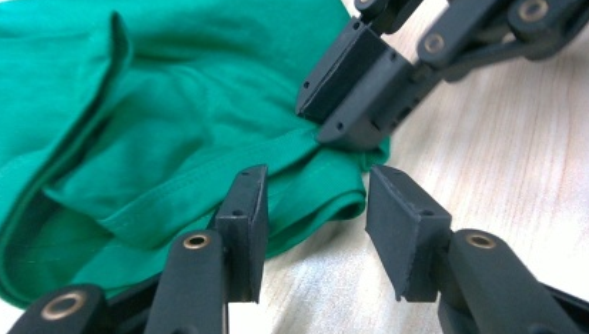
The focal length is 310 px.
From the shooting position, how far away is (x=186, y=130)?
0.436ft

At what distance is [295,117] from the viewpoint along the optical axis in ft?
0.454

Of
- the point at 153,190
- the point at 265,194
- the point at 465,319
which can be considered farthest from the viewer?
the point at 153,190

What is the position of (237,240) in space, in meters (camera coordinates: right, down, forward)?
(-0.013, 0.017, 0.071)

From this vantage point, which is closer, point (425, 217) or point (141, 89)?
point (425, 217)

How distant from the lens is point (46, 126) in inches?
4.59

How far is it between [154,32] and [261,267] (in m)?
0.124

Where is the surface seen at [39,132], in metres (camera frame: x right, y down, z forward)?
(-0.097, -0.013, 0.116)

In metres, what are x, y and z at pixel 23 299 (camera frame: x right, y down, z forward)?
(-0.085, 0.041, 0.096)

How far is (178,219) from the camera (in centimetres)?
11.8

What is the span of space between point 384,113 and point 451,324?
6.6 cm

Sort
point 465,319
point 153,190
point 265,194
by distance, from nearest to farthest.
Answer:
point 465,319 → point 265,194 → point 153,190

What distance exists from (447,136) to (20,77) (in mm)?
183

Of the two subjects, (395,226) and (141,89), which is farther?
(141,89)

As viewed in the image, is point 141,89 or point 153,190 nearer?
point 153,190

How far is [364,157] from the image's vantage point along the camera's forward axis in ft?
0.394

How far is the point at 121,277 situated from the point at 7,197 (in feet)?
0.136

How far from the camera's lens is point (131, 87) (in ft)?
0.438

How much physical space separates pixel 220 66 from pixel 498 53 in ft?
0.376

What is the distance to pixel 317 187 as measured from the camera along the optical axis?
111mm

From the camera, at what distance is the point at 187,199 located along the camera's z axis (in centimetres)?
12.2

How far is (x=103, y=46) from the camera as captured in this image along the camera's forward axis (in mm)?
109

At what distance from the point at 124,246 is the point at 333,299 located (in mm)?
78
